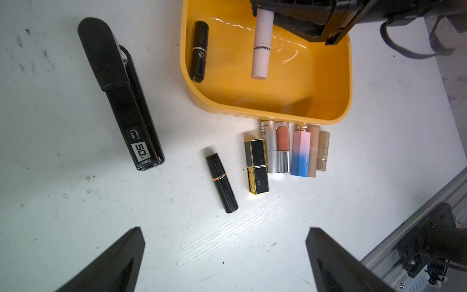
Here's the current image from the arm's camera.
Distance from the jaw tips to the pink lip gloss tube at x=300, y=148 along the approach axis? I need it in centimeters. Return JSON. Answer: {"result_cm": 17.0}
Left or right of the gripper: the pink lip gloss tube at x=300, y=148? Return JSON. Answer: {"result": "right"}
